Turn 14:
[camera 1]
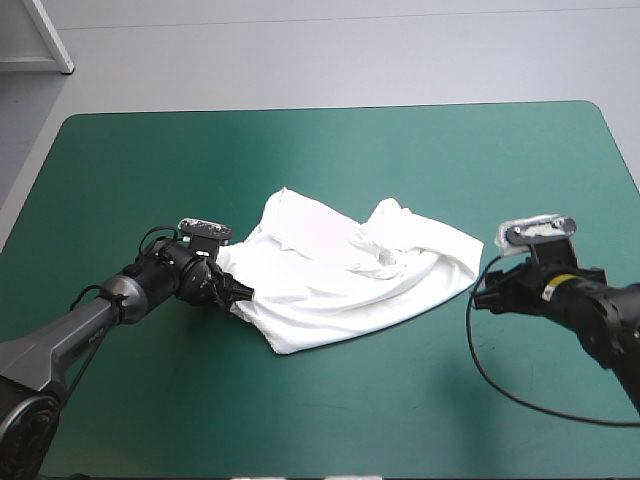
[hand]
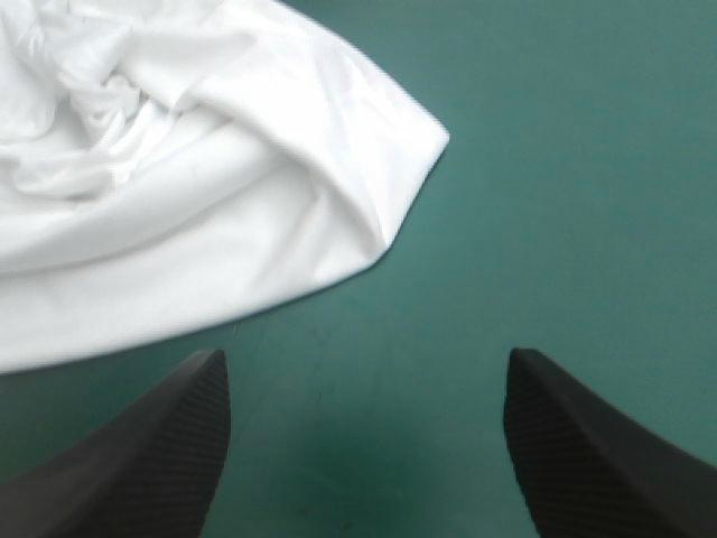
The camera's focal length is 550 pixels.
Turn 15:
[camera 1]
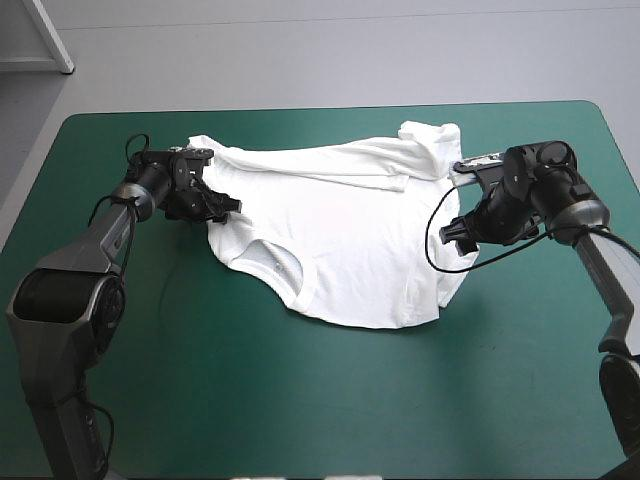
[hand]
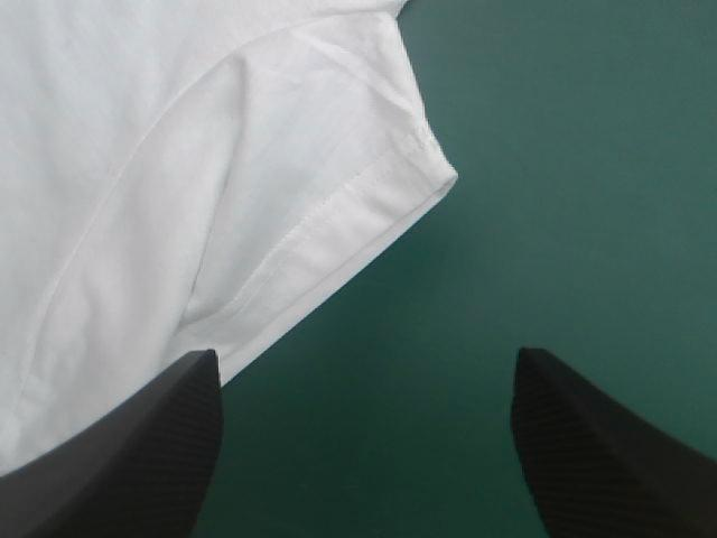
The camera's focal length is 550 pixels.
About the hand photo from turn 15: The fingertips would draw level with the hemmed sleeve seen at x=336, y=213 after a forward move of 10.2 centimeters.
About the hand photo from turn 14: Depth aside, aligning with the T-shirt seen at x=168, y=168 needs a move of 9.0 centimeters left and 1.4 centimeters up.
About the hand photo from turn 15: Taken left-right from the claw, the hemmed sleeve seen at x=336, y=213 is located 1.0 centimeters left.
